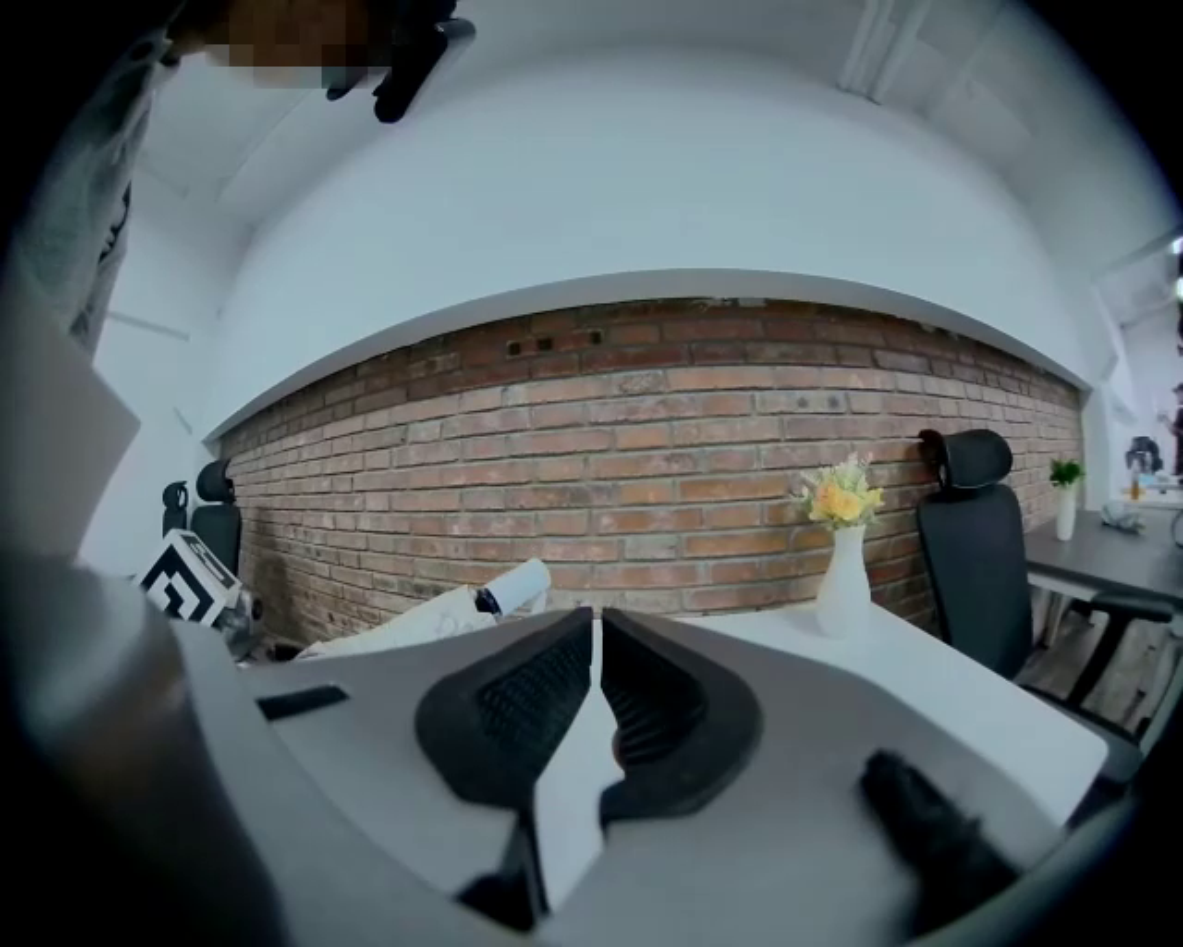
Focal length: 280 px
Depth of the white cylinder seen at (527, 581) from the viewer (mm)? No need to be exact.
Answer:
Close to 252 mm.
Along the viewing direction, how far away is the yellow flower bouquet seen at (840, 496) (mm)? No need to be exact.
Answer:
About 349 mm.
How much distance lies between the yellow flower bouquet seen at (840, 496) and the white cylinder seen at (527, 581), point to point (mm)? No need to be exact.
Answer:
Estimated: 456 mm.
